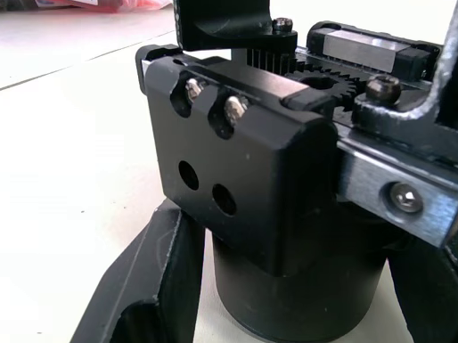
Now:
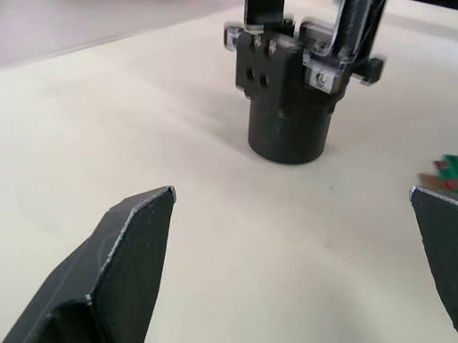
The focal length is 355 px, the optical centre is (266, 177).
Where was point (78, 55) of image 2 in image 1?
out of view
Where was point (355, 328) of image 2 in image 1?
out of view
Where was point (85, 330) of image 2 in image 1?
on the gripper
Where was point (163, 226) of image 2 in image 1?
on the gripper
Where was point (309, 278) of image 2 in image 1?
out of view
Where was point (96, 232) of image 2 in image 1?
on the gripper
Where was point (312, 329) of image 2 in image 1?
out of view
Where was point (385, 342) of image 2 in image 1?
out of view
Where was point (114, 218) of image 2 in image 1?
on the gripper
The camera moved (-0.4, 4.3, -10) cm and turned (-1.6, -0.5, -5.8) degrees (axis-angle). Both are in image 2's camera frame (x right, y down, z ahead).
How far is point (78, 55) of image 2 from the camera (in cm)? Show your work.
In image 1: out of view, so can't triangulate
Depth ≈ 30.5 cm
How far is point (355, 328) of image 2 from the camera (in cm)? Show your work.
In image 1: out of view, so can't triangulate
Depth ≈ 12.8 cm
